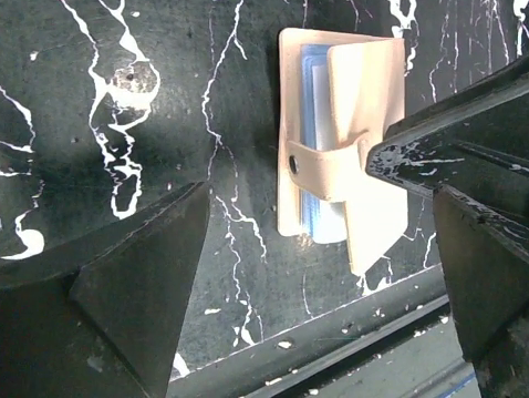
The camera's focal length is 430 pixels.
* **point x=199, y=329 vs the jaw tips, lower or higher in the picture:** lower
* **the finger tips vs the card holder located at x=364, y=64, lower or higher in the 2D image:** lower
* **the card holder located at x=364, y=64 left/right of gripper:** right
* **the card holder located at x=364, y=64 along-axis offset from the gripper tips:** 2.7 inches
